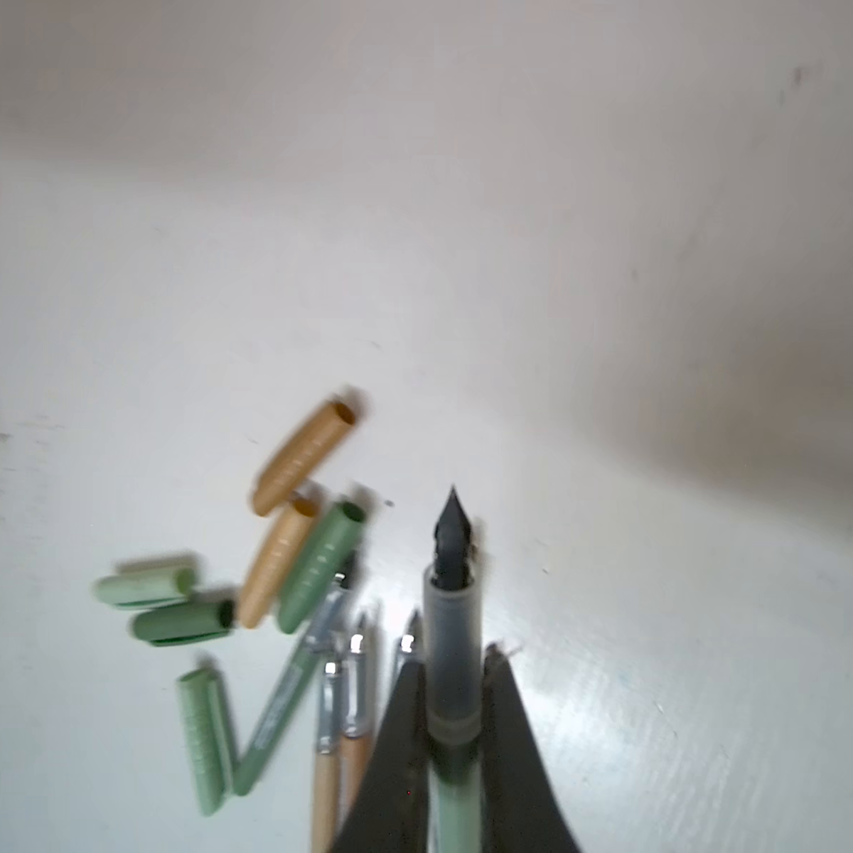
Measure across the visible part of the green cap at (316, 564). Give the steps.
Real size ~ 5.9 cm
Edge pixels: (278, 623), (356, 505)
Size in pixels = sqrt((356 - 278)**2 + (623 - 505)**2) = 141 px
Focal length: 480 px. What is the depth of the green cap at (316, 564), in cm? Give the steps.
Distance from the camera = focal length * real size / size in pixels = 480 * 5.9 / 141 = 20.1 cm
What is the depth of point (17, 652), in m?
0.276
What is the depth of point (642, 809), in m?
0.159
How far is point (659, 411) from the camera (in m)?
0.154
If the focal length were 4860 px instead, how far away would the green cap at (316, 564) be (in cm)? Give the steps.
Distance from the camera = focal length * real size / size in pixels = 4860 * 5.9 / 141 = 203.4 cm
